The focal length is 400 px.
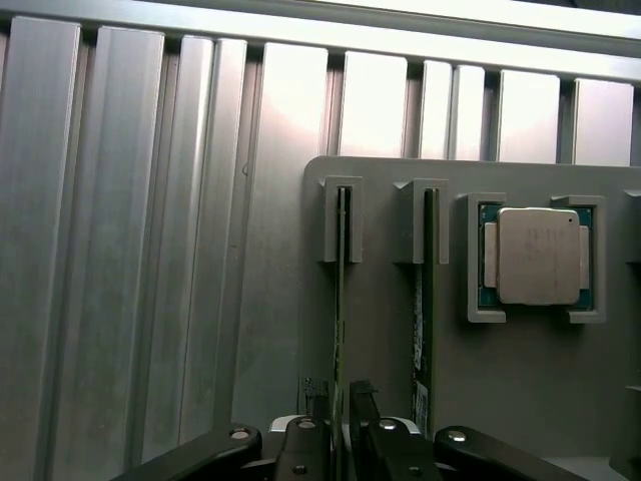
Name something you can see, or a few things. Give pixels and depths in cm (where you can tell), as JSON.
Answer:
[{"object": "ram", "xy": [344, 290]}, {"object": "processor", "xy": [537, 256], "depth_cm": 17.3}]

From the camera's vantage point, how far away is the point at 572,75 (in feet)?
0.661

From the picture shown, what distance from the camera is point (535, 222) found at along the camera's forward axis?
0.570ft

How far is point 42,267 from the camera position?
7.14 inches

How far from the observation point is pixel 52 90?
18.5 cm

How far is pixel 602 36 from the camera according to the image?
204 mm

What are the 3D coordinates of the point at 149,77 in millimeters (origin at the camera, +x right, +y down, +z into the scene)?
(-82, -81, 188)

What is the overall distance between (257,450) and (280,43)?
17.9cm

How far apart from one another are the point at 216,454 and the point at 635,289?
20.8 cm

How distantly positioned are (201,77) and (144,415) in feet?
0.533

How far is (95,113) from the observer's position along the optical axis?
186 millimetres

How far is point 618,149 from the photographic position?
0.655 ft

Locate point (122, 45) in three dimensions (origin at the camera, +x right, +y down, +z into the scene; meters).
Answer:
(-0.095, -0.096, 0.188)

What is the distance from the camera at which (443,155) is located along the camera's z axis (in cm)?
19.4

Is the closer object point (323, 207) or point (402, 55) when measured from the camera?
point (323, 207)

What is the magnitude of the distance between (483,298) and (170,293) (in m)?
0.143

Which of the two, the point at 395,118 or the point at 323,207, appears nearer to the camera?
the point at 323,207
